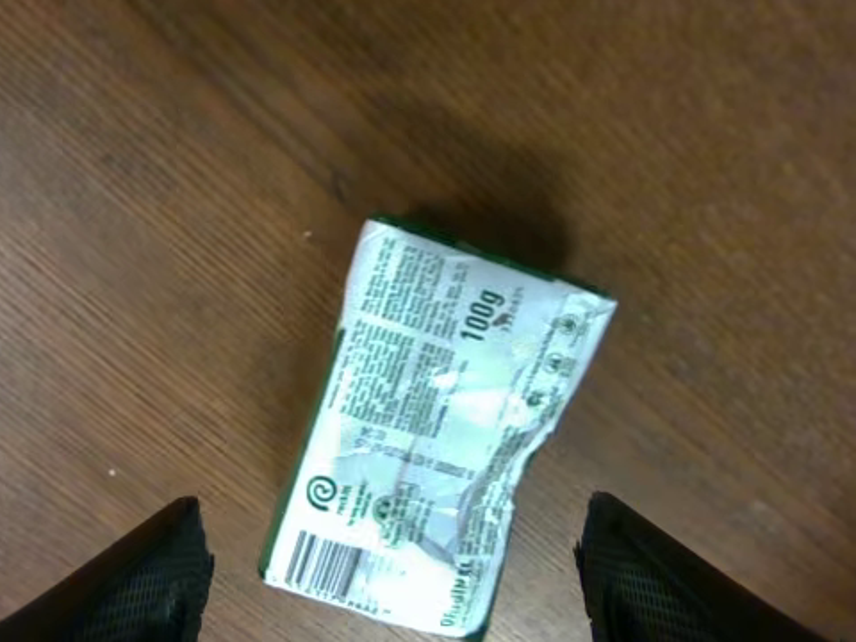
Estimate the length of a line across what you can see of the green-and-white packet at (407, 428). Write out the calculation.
True size ≈ 4.6 cm
Opposite edges: (321, 400), (524, 467)
Size in pixels = √((524 - 321)² + (467 - 400)²) = 214 px
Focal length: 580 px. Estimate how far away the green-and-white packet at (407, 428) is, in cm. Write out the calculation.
Distance from the camera = focal length × true size / size in pixels = 580 × 4.6 / 214 = 12.5 cm
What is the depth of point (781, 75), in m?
0.144
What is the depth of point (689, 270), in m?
0.151
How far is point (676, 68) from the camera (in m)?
0.142
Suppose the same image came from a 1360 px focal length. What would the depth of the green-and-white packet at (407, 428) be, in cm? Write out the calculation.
Distance from the camera = focal length × true size / size in pixels = 1360 × 4.6 / 214 = 29.2 cm
